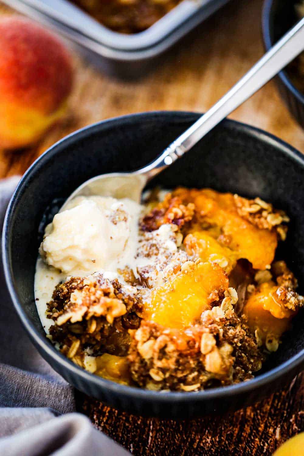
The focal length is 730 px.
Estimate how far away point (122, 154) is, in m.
0.365
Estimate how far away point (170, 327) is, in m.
0.303
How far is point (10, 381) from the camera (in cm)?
32.8
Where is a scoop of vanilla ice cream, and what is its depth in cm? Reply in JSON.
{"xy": [92, 235], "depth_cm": 32.7}
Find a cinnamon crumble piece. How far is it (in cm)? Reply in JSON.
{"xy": [194, 353], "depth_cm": 29.5}
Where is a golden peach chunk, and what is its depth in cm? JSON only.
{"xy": [237, 228], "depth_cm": 34.9}
